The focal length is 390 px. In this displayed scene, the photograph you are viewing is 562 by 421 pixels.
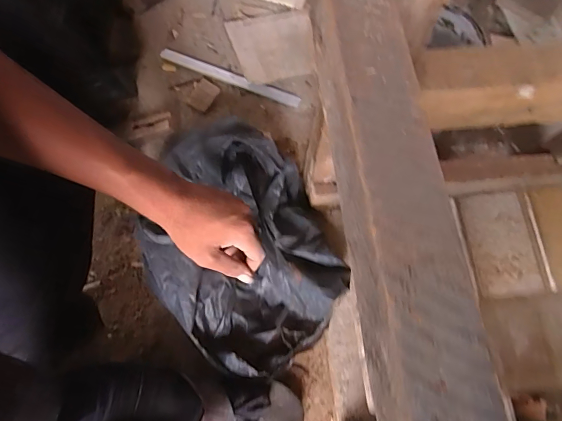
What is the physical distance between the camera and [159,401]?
0.425 metres

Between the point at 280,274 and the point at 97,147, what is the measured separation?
0.244m

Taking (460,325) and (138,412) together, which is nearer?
(460,325)

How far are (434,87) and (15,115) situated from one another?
0.326 metres

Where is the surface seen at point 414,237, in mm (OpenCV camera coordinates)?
(58, 12, 170)

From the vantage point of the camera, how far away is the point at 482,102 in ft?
1.010

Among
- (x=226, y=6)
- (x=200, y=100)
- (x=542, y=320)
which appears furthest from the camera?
(x=226, y=6)

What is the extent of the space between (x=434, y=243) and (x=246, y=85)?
0.533 m

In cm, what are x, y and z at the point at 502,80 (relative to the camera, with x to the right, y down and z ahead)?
(16.5, -9.7, 29.2)

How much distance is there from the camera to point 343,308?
0.500 metres

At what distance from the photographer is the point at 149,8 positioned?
0.688 m

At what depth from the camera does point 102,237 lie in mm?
574

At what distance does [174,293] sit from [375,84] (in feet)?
1.189

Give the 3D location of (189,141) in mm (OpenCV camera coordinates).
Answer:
(-118, -89, 505)

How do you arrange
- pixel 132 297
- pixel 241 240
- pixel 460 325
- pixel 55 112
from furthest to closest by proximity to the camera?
1. pixel 132 297
2. pixel 241 240
3. pixel 55 112
4. pixel 460 325

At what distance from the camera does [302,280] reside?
45.9 centimetres

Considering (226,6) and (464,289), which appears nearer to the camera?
(464,289)

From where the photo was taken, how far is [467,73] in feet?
0.956

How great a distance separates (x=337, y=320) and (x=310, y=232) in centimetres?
11.7

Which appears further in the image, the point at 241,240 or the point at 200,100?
the point at 200,100

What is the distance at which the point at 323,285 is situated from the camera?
0.458m

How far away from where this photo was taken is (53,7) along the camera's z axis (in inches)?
23.17

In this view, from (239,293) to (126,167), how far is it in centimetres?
22.6
